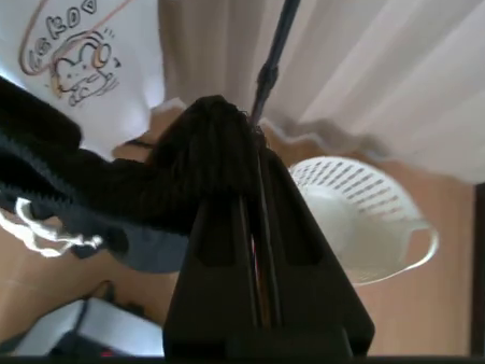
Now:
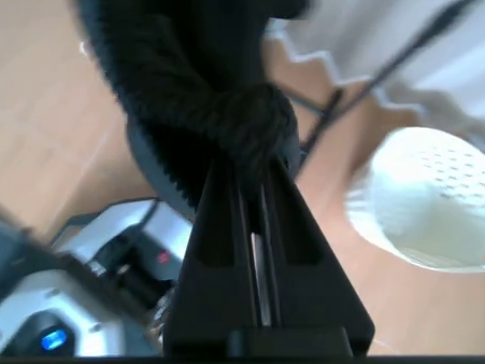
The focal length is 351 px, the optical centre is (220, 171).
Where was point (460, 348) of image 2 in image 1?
[424, 349]
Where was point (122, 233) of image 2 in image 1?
[57, 343]
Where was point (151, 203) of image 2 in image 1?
[80, 303]
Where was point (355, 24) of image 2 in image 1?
[232, 84]
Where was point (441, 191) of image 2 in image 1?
[356, 207]
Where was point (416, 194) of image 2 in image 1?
[337, 215]
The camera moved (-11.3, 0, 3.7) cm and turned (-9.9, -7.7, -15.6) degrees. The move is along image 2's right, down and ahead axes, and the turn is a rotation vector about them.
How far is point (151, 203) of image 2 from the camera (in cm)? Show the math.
In image 1: (80, 303)
Lens distortion: small
Corrected for the turn = (80, 303) rotated by (9.9, 7.7, 15.6) degrees = (116, 201)
Disparity in x = 116 − 151 = -35 px
Pixels from centre = 116 − 220 = -104 px
Depth = (focal length × move right − pixels from centre × move ahead) ÷ disparity = (351 × (-11.3) − (-104) × 3.7) ÷ (-35) = (-3966.3 − (-384.8)) ÷ (-35) = -3581.5 ÷ (-35) = 102.3 cm
